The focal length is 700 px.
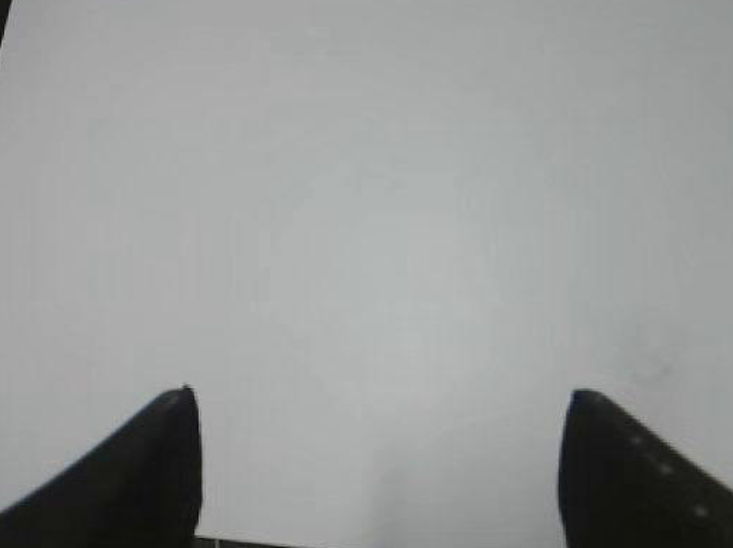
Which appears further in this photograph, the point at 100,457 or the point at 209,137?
the point at 209,137

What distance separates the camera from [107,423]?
0.337m

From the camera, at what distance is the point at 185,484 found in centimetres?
11.1

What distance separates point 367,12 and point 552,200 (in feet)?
0.543

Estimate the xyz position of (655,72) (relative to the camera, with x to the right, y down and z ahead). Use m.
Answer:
(0.154, -0.108, 0.376)

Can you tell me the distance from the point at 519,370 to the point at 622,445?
8.82 inches

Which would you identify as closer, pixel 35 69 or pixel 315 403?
pixel 315 403

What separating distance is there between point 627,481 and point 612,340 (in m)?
0.236

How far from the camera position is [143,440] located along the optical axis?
0.097m

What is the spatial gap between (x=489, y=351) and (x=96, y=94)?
0.274 metres

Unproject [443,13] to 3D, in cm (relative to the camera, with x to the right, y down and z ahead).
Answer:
(4.5, -15.2, 40.7)

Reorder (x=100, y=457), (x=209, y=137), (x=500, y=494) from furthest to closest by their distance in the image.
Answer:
(x=209, y=137) > (x=500, y=494) > (x=100, y=457)

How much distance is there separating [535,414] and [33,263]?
265 millimetres

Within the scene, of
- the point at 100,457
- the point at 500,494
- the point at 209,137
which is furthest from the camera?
the point at 209,137

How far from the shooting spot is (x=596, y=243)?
1.112ft

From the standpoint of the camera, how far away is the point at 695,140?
14.00 inches

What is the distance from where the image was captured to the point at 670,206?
13.45 inches

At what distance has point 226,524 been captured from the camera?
0.311 m

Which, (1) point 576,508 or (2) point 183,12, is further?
(2) point 183,12

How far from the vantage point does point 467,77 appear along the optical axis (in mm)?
389

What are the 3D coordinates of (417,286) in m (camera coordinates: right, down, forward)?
(0.025, 0.006, 0.341)

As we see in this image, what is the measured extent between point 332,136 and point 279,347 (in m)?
0.123

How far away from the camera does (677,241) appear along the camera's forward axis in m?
0.333
